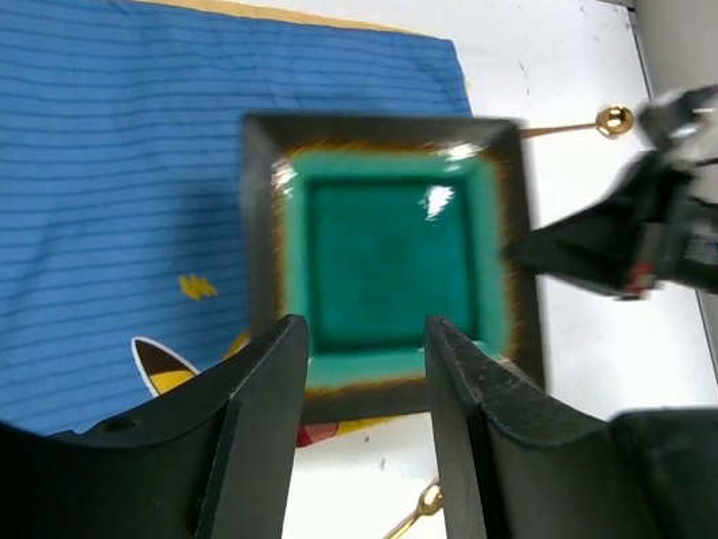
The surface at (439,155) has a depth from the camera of 0.377 metres.
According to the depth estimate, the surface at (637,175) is 0.355 metres from the camera.
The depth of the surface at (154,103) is 0.410 metres.
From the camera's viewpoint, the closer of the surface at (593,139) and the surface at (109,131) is the surface at (109,131).
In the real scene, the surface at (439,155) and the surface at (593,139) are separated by 0.412 metres, point to point.
